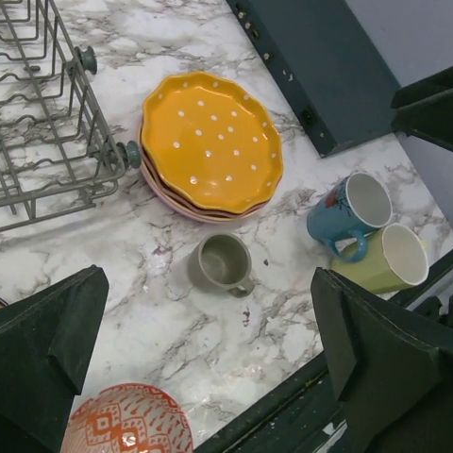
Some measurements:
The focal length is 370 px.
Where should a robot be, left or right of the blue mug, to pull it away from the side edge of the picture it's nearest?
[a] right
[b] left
b
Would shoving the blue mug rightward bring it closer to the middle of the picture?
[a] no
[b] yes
a
